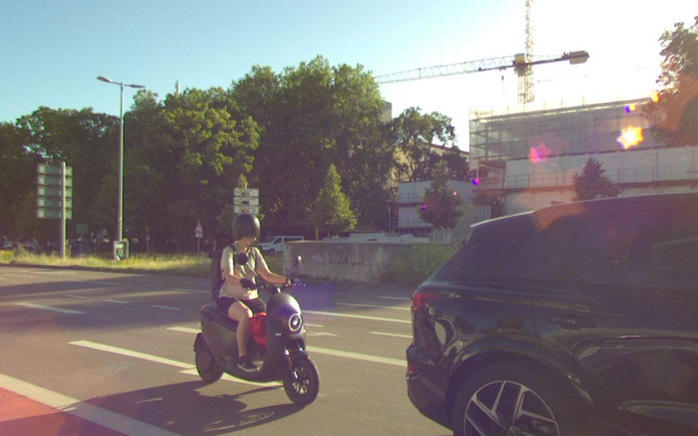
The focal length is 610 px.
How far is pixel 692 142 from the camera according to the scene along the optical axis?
2070 inches

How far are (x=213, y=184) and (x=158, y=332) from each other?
228ft

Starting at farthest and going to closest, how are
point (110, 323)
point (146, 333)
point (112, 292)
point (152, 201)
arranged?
point (152, 201) > point (112, 292) > point (110, 323) > point (146, 333)

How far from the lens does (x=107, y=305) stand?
13586 millimetres

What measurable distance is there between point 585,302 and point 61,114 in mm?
81953

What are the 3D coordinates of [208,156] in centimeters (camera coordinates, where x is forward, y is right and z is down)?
(6367, -1456, -613)

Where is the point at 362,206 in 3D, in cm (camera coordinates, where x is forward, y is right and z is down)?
(7819, 167, -141)

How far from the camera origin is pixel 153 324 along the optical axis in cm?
1065

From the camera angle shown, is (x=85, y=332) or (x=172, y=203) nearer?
(x=85, y=332)

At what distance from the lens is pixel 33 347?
8.46m

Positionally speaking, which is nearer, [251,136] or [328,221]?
[328,221]

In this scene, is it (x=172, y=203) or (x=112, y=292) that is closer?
(x=112, y=292)

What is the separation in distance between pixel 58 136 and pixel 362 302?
71.7 meters

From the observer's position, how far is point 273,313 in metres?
5.88

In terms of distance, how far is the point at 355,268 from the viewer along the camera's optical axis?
669 inches

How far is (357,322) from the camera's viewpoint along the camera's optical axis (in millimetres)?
10202

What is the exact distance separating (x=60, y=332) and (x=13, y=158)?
3193 inches

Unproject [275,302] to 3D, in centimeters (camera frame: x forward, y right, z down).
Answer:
(544, -66, 73)

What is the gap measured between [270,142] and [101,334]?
6947 centimetres

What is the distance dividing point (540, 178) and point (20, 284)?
41970mm

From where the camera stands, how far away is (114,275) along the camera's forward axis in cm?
2402

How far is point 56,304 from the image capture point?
1395 cm

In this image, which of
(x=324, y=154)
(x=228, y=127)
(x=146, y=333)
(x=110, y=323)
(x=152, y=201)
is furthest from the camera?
(x=324, y=154)
